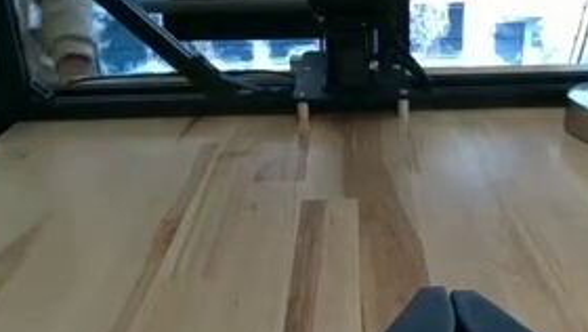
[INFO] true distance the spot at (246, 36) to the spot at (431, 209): 593 mm
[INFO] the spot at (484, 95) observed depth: 723 mm
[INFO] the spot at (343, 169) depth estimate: 586 mm
